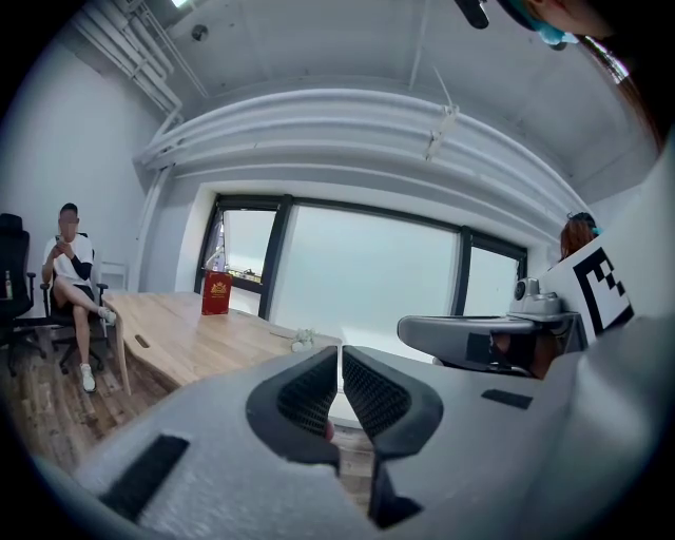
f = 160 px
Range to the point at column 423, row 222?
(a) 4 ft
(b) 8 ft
a
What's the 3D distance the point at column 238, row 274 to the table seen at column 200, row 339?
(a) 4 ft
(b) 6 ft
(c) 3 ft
a
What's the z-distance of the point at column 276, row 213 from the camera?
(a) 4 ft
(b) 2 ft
a
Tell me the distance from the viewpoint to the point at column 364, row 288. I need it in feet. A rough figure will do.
4 ft
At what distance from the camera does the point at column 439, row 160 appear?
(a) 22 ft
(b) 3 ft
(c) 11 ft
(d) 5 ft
b
